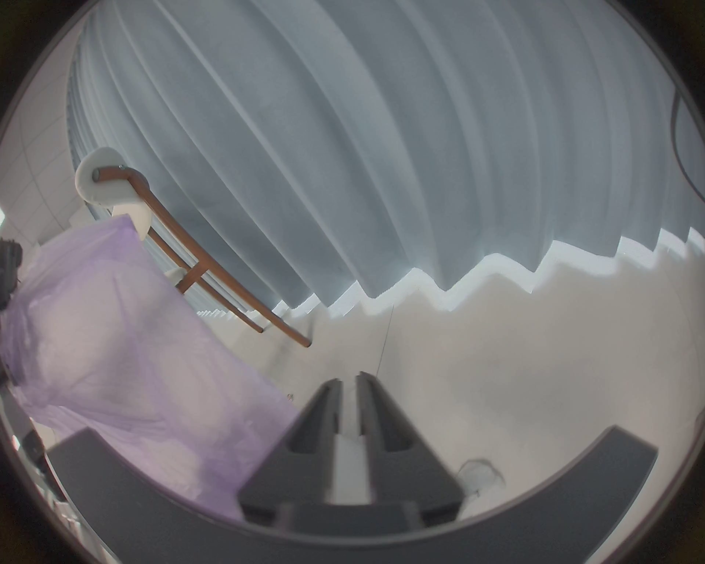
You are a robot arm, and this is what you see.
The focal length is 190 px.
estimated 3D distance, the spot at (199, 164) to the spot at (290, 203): 328 mm.
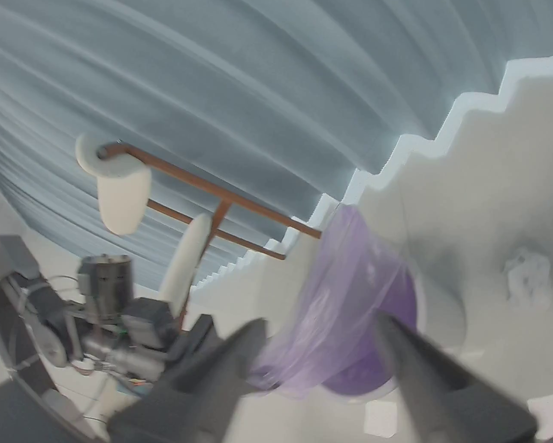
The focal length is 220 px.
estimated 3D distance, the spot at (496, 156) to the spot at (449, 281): 304 mm.
